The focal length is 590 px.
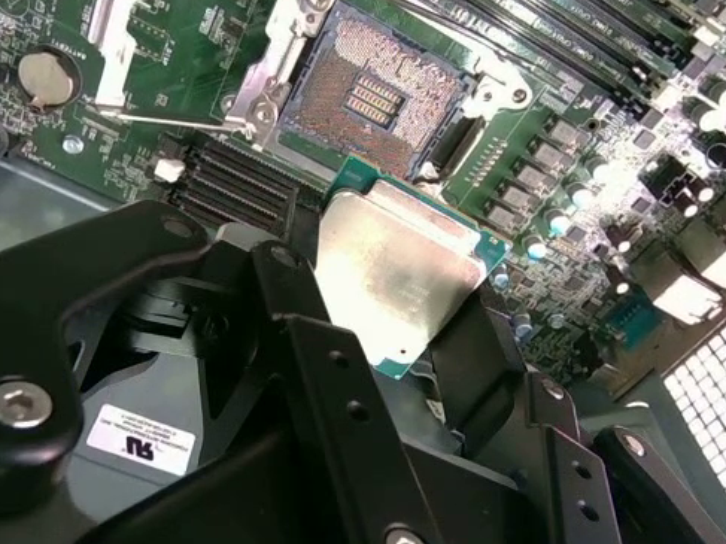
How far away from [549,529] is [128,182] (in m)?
0.22

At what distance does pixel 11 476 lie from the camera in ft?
0.19

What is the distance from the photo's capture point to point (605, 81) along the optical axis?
0.22 metres

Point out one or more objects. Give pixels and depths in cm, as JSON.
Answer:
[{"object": "green motherboard", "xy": [574, 151], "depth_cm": 23.9}, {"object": "cpu", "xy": [404, 272], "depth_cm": 15.0}]

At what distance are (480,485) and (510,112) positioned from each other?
0.564 feet

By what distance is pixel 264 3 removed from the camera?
0.688 feet

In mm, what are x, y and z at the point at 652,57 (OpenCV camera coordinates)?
(102, -76, 213)

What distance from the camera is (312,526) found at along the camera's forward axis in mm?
70

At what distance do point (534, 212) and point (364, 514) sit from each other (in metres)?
0.21

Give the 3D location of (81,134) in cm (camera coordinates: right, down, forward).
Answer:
(-11.4, -5.5, 23.6)

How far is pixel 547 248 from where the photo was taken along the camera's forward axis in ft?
0.86

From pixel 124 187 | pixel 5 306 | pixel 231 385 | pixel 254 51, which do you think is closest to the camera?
pixel 5 306

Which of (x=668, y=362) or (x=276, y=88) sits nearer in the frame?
(x=276, y=88)

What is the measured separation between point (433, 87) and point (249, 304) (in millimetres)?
147

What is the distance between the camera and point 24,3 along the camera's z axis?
0.21 meters

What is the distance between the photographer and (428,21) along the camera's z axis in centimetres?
21.1

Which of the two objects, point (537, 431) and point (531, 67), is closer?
point (537, 431)

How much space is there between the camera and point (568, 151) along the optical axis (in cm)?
23.8
